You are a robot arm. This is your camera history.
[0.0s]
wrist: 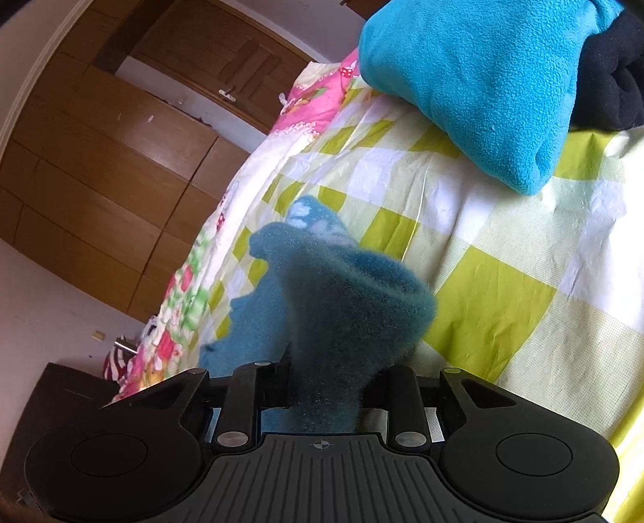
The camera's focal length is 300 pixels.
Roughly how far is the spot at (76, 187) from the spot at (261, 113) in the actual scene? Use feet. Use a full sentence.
distance from the spot at (76, 187) to the spot at (261, 113) is roughly 5.6 feet

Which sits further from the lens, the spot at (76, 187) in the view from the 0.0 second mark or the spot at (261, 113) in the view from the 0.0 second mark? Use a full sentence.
Ranking the spot at (261, 113) in the view from the 0.0 second mark and the spot at (76, 187) in the view from the 0.0 second mark by depth, the farther comes out as the spot at (261, 113) in the view from the 0.0 second mark.

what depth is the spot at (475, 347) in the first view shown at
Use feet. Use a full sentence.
The distance from the camera to the spot at (475, 347) in the first view shown is 0.4 feet.

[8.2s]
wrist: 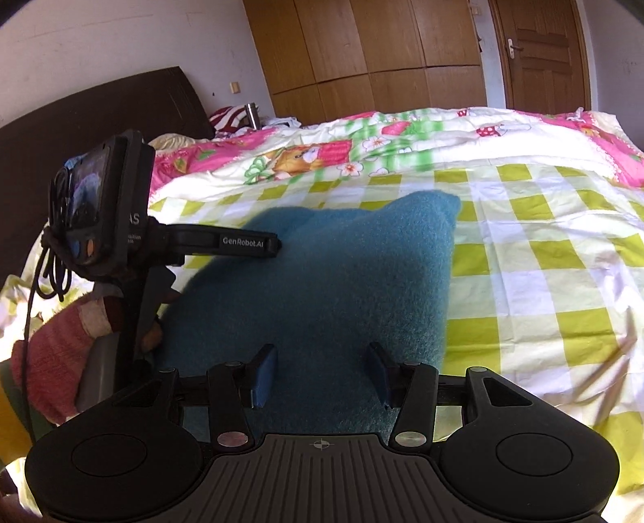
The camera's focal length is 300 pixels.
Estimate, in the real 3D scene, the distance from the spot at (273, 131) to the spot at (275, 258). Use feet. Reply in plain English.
Straight-line distance, the spot at (273, 131) to the spot at (275, 258): 3.7 feet.

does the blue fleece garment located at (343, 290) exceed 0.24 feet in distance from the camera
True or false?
true

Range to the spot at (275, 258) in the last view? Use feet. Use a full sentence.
The camera is separated from the spot at (275, 258) in the last view by 0.8 feet.

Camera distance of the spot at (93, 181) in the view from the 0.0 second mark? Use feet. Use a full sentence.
The distance from the camera to the spot at (93, 181) in the view from the 0.0 second mark is 5.7 feet.

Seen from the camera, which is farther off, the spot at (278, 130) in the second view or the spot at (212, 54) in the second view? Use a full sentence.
Of the spot at (278, 130) in the second view and the spot at (212, 54) in the second view, the one sitting further away is the spot at (212, 54) in the second view.

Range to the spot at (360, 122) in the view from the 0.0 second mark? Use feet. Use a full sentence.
The estimated depth of the spot at (360, 122) in the view from the 0.0 second mark from the camera is 1.2 feet.

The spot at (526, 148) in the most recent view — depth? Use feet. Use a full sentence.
The spot at (526, 148) in the most recent view lies at roughly 1.4 feet from the camera.

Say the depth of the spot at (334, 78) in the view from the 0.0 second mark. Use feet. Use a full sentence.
Along the camera's viewing axis, the spot at (334, 78) in the view from the 0.0 second mark is 1.8 feet out.

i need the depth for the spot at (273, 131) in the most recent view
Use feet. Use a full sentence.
From where the picture was taken, the spot at (273, 131) in the most recent view is about 4.0 feet away.

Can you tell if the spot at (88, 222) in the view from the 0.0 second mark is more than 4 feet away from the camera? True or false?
true

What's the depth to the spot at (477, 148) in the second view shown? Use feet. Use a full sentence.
The spot at (477, 148) in the second view shown appears at a camera distance of 1.6 feet.

